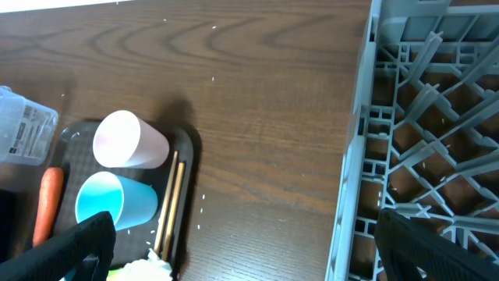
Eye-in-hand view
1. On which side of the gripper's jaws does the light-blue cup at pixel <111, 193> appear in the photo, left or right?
Left.
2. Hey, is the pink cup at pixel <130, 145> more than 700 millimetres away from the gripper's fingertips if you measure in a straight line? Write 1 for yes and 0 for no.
0
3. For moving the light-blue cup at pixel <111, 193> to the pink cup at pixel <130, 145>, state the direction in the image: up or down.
Up.
